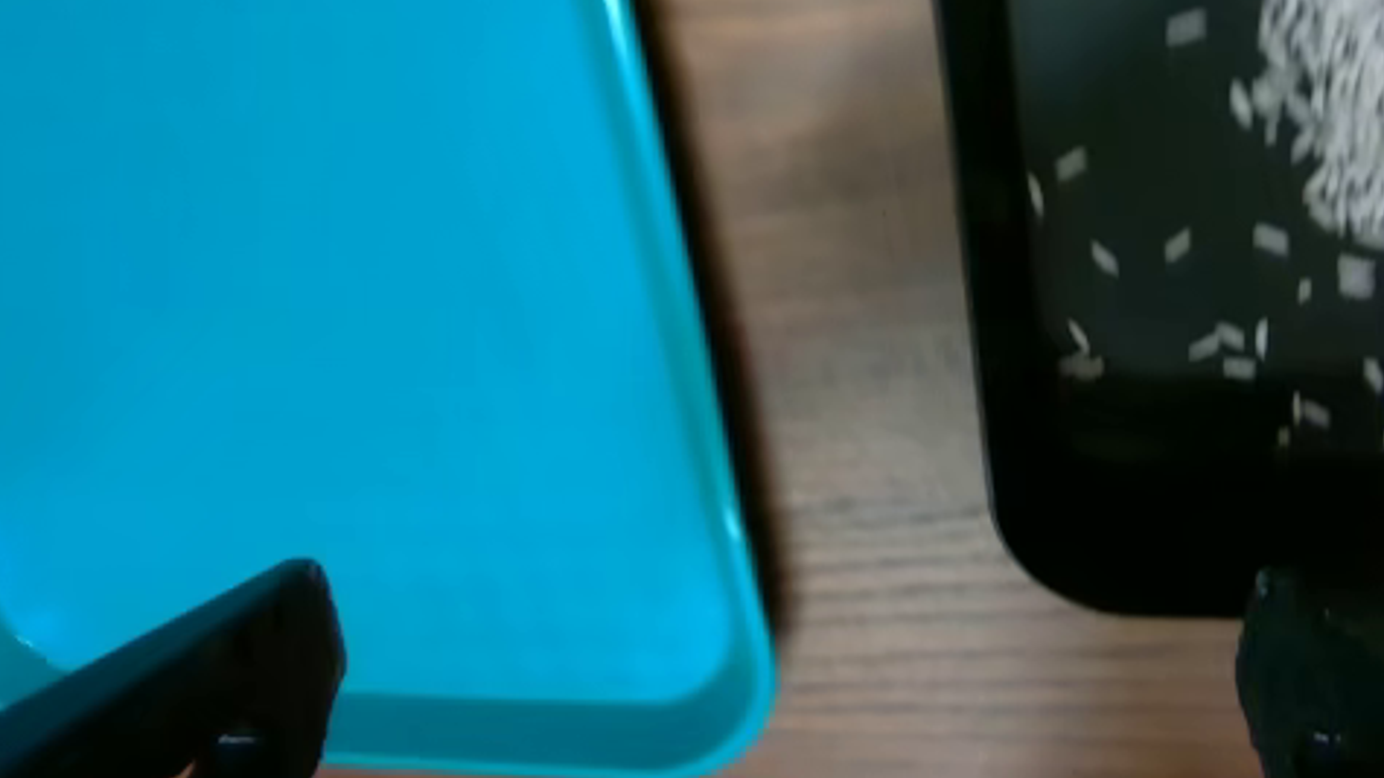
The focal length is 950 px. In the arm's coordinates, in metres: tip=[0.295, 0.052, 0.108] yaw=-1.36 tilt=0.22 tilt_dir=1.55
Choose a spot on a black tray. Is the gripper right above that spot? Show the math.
Black tray: pixel (1085, 476)
Going straight down, the gripper lands at: (905, 228)
Error right in the image ≈ 0.043 m
Error up in the image ≈ -0.051 m
Image right, in the arm's axes = (cos(yaw), sin(yaw)) = (cos(-1.36), sin(-1.36)) = (0.209, -0.978)
Image up, in the arm's axes = (-sin(yaw), cos(yaw)) = (0.978, 0.209)
Move = error right * image right + error up * image up = 0.043 * (0.209, -0.978) + (-0.051) * (0.978, 0.209) = (-0.041, -0.053) m
New position = tip + move = (0.295, 0.052) + (-0.041, -0.053) = (0.254, -0.001) m
Length of the move = sqrt((-0.041)^2 + (-0.053)^2) = 0.067 m
Lined up (within 0.02 m)? 0.067 >= 0.02, so no
